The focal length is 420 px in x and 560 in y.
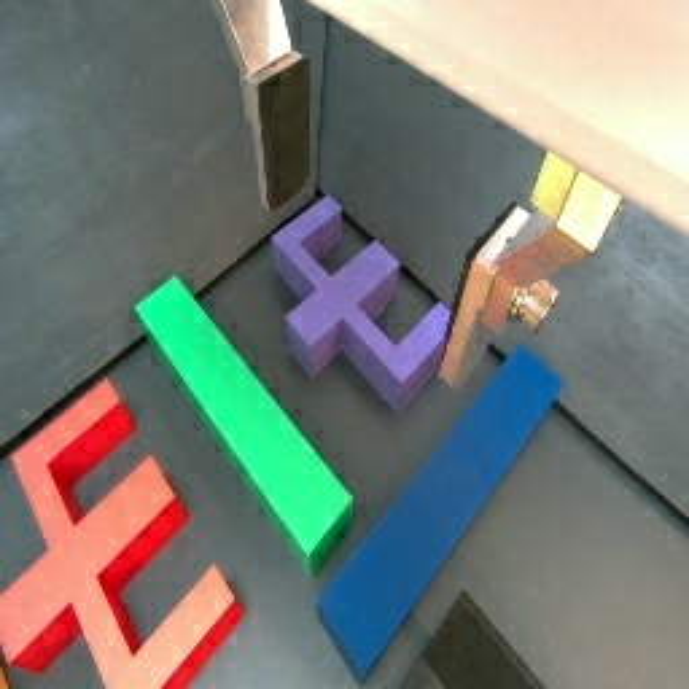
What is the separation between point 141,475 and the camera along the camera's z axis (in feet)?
0.877

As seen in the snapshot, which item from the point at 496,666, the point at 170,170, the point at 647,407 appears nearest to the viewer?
the point at 496,666

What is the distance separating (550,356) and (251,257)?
0.266m

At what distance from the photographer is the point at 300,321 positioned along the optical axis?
12.81 inches

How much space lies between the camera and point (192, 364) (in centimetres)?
29.8

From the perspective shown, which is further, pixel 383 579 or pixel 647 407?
pixel 647 407

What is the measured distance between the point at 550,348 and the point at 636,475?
0.088 m

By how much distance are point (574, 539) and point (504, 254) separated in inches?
9.16

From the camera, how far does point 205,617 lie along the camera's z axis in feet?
0.751

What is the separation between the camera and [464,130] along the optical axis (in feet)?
1.181

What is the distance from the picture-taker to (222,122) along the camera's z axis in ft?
1.232

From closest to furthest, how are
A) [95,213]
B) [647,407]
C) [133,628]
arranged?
[133,628] < [647,407] < [95,213]

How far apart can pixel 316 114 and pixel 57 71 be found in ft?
0.732

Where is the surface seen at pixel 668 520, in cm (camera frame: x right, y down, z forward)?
(22.7, 8.9, 28.5)

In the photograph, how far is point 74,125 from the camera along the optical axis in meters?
0.313

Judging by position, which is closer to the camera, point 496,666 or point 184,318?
point 496,666

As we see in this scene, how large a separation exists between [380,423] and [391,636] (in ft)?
0.396

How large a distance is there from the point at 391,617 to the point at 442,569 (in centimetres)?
6.1

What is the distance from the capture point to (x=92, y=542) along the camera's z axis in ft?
0.812

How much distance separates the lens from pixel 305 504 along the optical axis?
9.93 inches

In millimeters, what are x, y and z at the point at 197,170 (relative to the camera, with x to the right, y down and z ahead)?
(-121, -116, 366)

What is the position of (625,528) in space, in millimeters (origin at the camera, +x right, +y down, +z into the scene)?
(196, 92, 282)

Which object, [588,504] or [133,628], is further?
[588,504]
